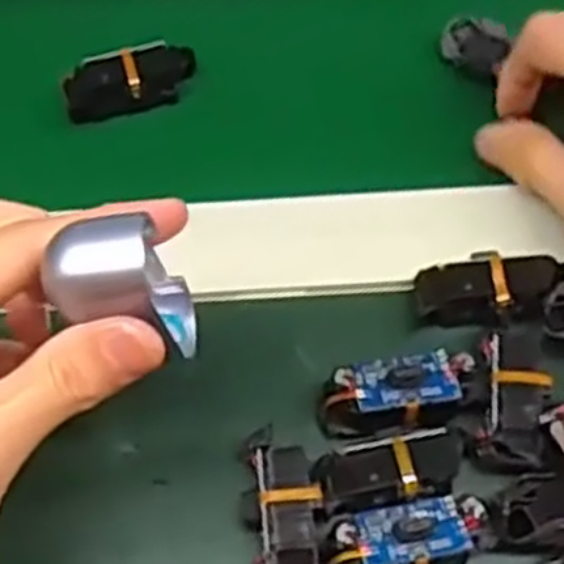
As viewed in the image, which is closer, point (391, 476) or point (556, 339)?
point (391, 476)

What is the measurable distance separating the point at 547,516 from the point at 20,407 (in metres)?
0.170

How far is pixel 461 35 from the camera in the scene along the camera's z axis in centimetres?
43.5

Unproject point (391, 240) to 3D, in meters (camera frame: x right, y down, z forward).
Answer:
(0.041, -0.015, 0.380)

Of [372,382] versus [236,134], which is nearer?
[372,382]

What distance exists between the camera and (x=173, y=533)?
32.8 cm

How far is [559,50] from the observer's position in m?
0.370

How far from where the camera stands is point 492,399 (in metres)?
0.338

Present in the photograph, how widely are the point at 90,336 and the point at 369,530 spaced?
0.115 meters

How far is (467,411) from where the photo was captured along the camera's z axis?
1.130 ft

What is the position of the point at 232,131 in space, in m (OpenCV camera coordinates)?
(-0.045, -0.134, 0.916)

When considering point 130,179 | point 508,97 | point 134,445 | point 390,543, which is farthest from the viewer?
point 130,179

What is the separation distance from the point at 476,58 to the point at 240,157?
0.498 meters

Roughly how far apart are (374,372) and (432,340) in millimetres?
37

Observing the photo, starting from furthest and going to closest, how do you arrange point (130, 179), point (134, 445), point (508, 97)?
point (130, 179), point (508, 97), point (134, 445)

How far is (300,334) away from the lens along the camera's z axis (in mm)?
369

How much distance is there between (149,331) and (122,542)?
0.103 metres

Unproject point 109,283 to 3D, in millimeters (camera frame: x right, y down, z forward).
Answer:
(-43, 0, 249)

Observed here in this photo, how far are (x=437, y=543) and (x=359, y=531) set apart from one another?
25 mm

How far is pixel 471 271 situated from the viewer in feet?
1.184

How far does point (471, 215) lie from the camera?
1.255 ft

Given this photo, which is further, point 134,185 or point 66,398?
point 134,185

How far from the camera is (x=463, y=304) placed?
1.205ft
